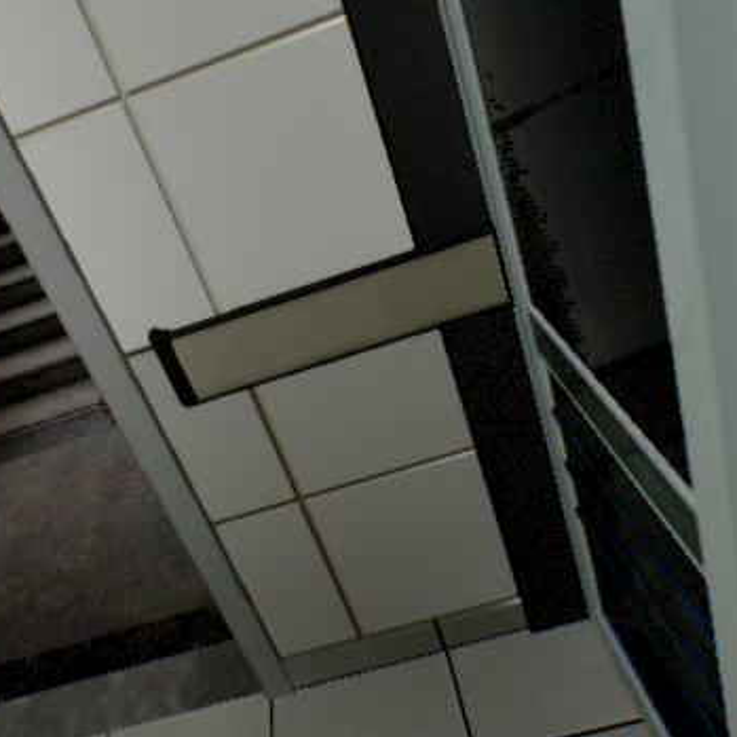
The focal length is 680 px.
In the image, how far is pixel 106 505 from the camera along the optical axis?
9.54 ft

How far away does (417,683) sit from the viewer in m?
1.92

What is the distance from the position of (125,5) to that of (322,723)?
1772 mm

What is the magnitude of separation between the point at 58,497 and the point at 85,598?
0.75 m

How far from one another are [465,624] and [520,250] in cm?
107

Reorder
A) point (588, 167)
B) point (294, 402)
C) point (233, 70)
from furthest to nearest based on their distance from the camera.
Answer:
point (294, 402), point (233, 70), point (588, 167)

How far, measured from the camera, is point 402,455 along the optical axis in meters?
1.65

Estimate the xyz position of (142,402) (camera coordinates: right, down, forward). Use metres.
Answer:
(-0.50, 0.07, 1.45)

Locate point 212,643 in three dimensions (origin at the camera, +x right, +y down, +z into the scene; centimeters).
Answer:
(-50, 84, 218)

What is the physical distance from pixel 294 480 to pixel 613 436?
767 mm

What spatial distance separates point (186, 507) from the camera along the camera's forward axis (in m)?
1.61

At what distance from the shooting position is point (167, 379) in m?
1.46

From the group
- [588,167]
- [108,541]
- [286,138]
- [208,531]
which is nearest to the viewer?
[588,167]

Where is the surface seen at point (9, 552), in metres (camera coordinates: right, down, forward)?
(-1.55, 0.78, 2.83)

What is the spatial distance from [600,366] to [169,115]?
2.82ft

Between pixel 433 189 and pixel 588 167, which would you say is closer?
pixel 588 167

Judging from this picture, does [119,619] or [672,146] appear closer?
[672,146]

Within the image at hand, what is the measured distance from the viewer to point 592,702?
1776 millimetres

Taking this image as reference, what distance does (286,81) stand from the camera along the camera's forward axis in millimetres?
1181

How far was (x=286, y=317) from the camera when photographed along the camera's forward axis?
1.37 m

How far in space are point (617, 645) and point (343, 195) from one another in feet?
4.11

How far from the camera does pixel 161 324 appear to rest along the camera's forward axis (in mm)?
1392

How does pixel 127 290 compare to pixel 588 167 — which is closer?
pixel 588 167
